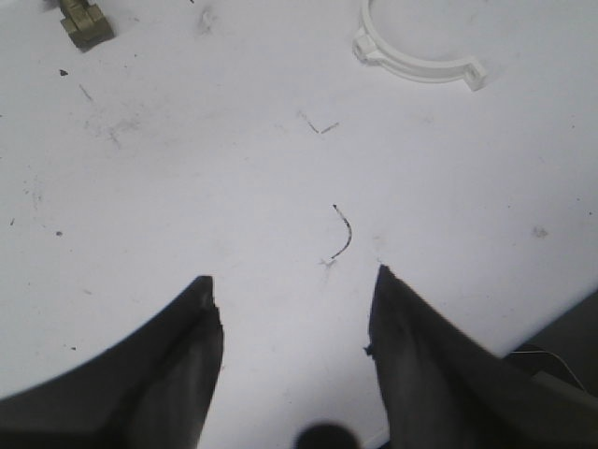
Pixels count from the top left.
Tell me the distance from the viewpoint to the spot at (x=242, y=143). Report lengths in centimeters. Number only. 36.5
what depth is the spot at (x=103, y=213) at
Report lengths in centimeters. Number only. 34.7
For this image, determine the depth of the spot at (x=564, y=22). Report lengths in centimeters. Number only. 39.5
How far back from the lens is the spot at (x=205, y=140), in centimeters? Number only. 36.6
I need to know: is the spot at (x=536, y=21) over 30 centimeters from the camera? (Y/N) Y
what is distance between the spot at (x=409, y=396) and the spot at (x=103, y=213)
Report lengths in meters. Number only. 0.306
